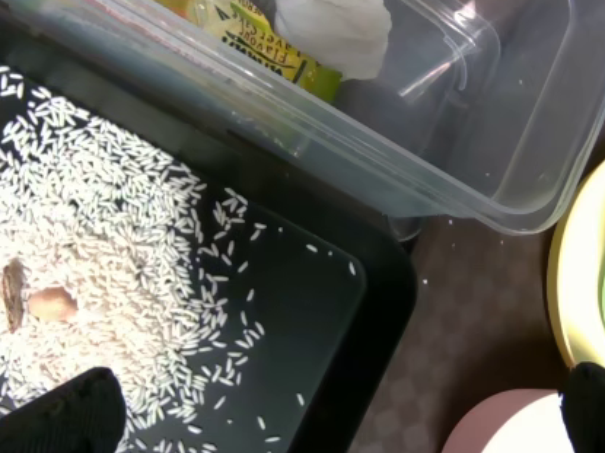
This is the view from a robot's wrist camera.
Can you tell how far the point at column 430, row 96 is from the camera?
Roughly 0.254 m.
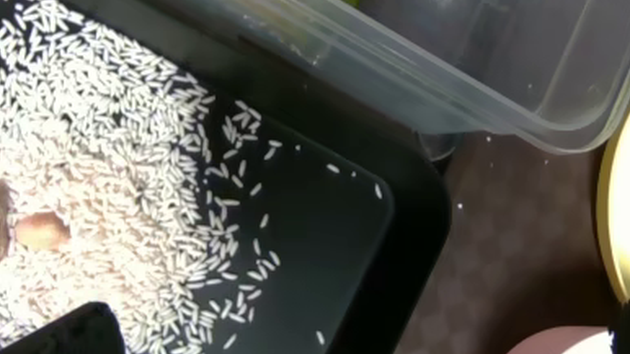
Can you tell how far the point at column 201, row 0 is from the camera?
Roughly 0.208 m.
